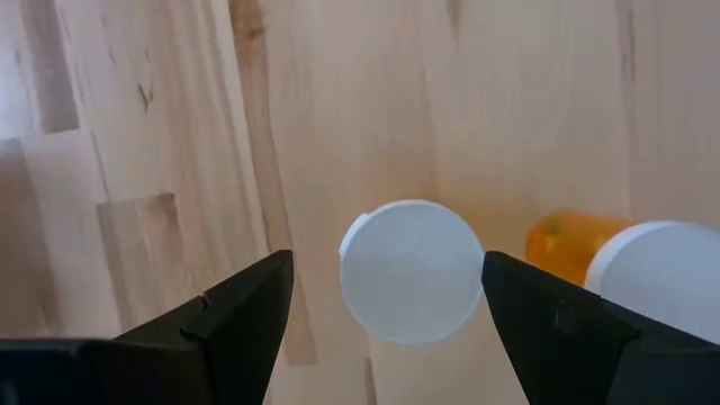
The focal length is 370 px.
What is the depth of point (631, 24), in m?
0.169
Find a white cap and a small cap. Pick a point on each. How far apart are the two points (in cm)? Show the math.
White cap: pixel (654, 273), depth ≈ 11.1 cm
Small cap: pixel (411, 249), depth ≈ 10.9 cm
Difference in the image plane ≈ 7.6 cm
Depth difference = 11.1 - 10.9 = 0.2 cm
Straight-line distance = sqrt(difference in the image plane^2 + depth difference^2) = sqrt(7.6^2 + 0.2^2) = 7.6 cm
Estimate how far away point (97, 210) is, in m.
0.190
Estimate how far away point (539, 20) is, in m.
0.171
